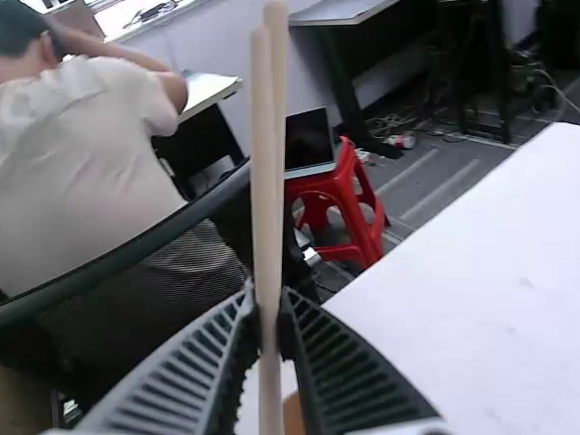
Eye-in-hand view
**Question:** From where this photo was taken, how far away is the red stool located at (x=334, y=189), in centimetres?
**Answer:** About 145.3 centimetres

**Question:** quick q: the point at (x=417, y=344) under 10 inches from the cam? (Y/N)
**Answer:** N

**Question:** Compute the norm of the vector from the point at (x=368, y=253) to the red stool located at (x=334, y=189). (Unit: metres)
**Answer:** About 0.255 metres

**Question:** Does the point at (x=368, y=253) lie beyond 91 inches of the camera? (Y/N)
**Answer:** N

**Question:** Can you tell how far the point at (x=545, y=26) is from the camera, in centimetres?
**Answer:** About 197.9 centimetres

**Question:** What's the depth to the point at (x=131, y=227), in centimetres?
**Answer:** About 69.0 centimetres

